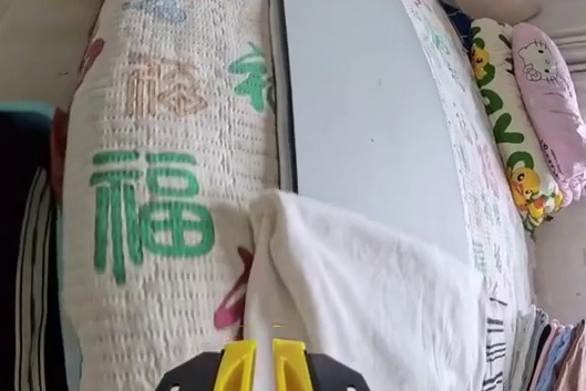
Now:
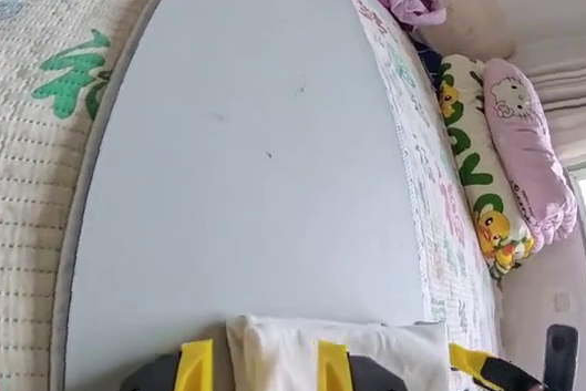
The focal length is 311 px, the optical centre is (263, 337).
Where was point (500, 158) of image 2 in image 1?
[530, 119]
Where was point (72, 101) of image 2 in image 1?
[260, 99]
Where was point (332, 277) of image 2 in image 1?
[411, 220]
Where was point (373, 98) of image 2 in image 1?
[422, 77]
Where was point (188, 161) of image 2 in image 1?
[335, 145]
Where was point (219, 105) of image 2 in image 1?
[341, 105]
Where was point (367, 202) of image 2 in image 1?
[427, 167]
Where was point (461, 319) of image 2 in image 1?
[496, 261]
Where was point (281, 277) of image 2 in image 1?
[387, 218]
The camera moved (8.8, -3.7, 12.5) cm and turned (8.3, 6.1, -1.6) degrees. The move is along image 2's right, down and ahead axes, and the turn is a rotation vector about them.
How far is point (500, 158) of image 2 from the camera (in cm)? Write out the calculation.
Match in image 1: (530, 119)
Lens distortion: too large to triangulate
Depth by eye ≈ 78.6 cm
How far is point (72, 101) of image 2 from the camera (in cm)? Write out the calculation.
Match in image 1: (260, 99)
Lens distortion: too large to triangulate
Depth by eye ≈ 12.7 cm
